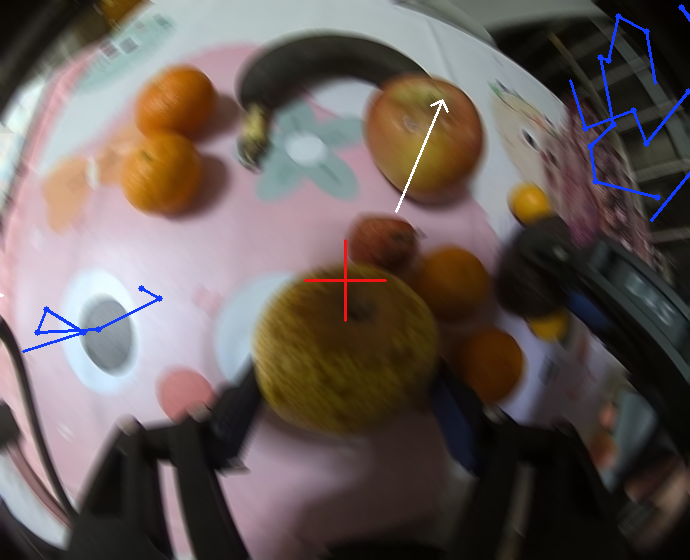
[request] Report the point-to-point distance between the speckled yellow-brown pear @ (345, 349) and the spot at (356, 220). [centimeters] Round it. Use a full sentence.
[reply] The spot at (356, 220) lies at a distance from the speckled yellow-brown pear @ (345, 349) of about 8 centimeters.
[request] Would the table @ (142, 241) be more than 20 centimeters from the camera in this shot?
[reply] no
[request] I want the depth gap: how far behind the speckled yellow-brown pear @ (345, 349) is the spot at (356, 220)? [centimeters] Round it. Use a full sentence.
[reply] The range offset of the spot at (356, 220) beyond the speckled yellow-brown pear @ (345, 349) is 6 centimeters.
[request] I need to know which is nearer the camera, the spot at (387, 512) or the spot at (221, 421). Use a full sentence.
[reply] Of the spot at (221, 421) and the spot at (387, 512), the one nearer the lens is the spot at (221, 421).
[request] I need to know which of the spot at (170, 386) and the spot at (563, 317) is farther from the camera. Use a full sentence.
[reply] Of the spot at (170, 386) and the spot at (563, 317), the one sitting further away is the spot at (563, 317).
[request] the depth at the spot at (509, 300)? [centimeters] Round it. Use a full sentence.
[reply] The distance between the lens and the spot at (509, 300) is 14 centimeters.
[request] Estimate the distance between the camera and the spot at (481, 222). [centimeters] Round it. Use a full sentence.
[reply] The spot at (481, 222) lies at roughly 16 centimeters from the camera.
